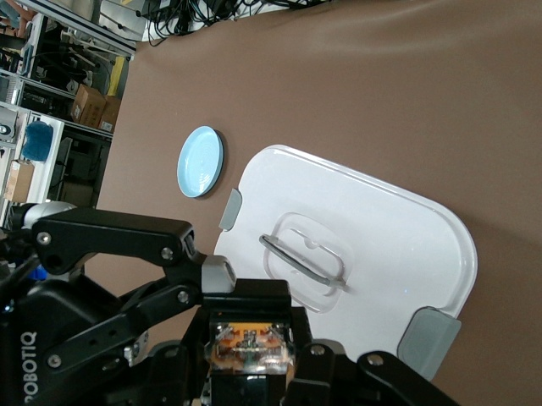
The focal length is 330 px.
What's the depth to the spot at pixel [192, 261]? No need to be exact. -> Approx. 0.15 m
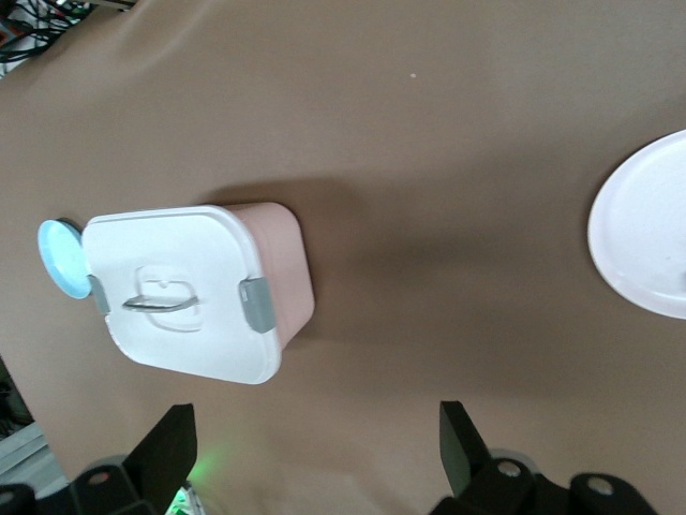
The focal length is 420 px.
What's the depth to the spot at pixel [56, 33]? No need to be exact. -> Approx. 0.71 m
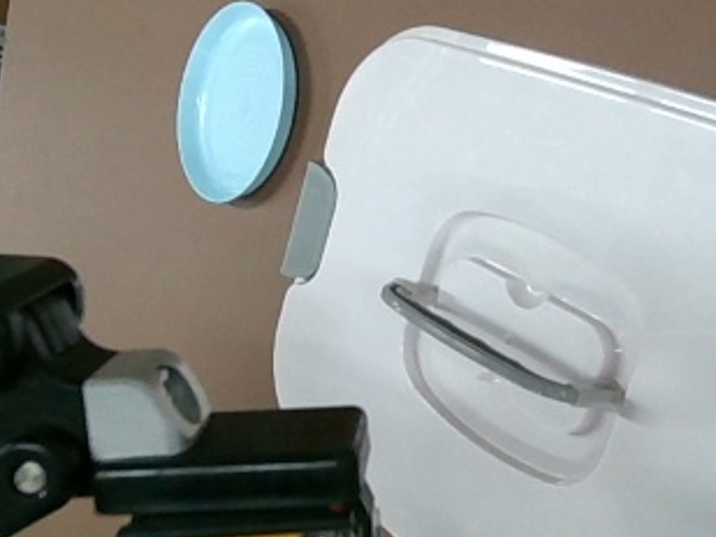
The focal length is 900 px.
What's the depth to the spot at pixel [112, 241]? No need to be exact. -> Approx. 1.06 m
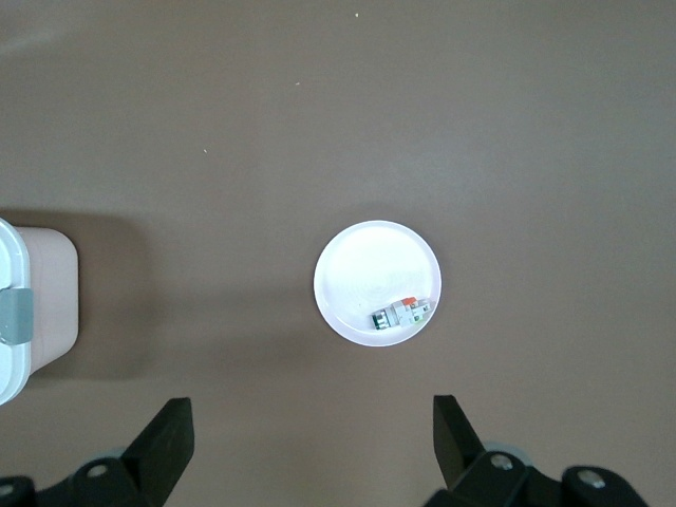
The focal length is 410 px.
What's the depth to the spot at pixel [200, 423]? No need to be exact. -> Approx. 0.63 m
